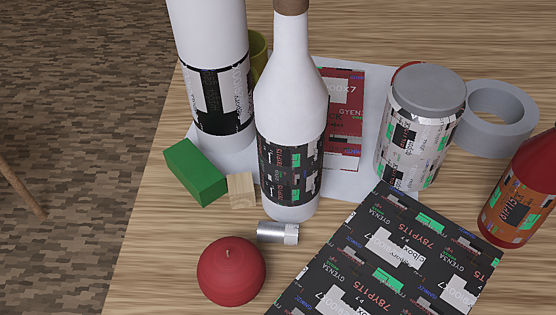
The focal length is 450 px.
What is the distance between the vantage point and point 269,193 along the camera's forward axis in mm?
534

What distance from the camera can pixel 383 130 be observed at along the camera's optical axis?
55.1 cm

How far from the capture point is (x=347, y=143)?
0.610m

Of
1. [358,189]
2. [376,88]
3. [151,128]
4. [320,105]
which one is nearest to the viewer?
[320,105]

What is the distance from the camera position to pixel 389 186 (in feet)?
1.936

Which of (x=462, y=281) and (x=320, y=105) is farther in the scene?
(x=462, y=281)

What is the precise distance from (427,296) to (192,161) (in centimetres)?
32.9

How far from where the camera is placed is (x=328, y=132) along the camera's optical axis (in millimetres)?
624

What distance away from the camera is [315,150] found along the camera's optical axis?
1.556 ft

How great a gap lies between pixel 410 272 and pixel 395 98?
0.198 meters

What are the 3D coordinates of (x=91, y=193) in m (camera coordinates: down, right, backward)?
(0.131, -0.672, -1.615)

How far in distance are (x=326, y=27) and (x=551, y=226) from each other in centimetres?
50.2

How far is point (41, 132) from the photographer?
1816mm

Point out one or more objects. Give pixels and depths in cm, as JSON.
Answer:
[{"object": "bottle", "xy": [290, 119], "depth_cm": 42.5}, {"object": "block", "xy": [195, 172], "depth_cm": 57.9}, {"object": "cube", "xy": [241, 190], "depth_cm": 56.6}]

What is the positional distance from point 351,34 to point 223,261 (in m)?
0.529

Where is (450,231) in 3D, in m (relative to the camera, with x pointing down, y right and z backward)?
(0.090, 0.210, -0.545)

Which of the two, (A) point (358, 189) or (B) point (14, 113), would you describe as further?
(B) point (14, 113)

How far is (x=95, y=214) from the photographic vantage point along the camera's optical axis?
1.557 meters
